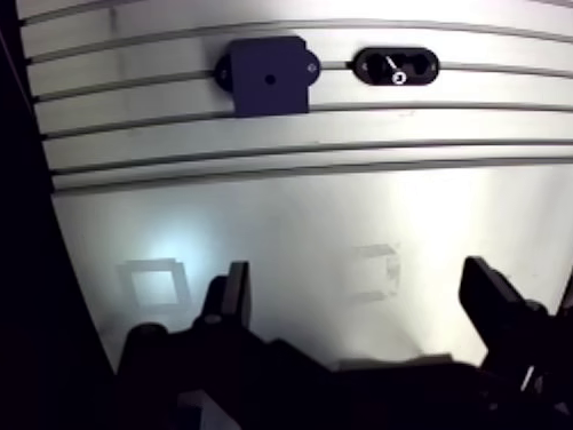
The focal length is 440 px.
Check whether the distance from the camera to the surface at (509, 286) is below 6 cm.
[A] Yes [B] No
[B]
Quick sanity check: the black oval holder at (397, 65) more than 91 cm out from the camera?
[A] No [B] Yes
[A]
Work out whether the surface at (418, 303) or the dark blue block at (270, 77) is the more distant one.
[A] the dark blue block at (270, 77) [B] the surface at (418, 303)
[B]
quick q: the surface at (24, 26) under 58 cm from the cam?
[A] No [B] Yes
[B]
which one is more distant the surface at (109, 299) or the surface at (342, 84)
[A] the surface at (342, 84) [B] the surface at (109, 299)
[B]
In this image, is the surface at (518, 125) over 30 cm away from the camera?
[A] Yes [B] No
[A]
Checking: how far is the surface at (485, 138) from my camera right now?
[A] 53 cm [B] 25 cm [C] 37 cm
[A]
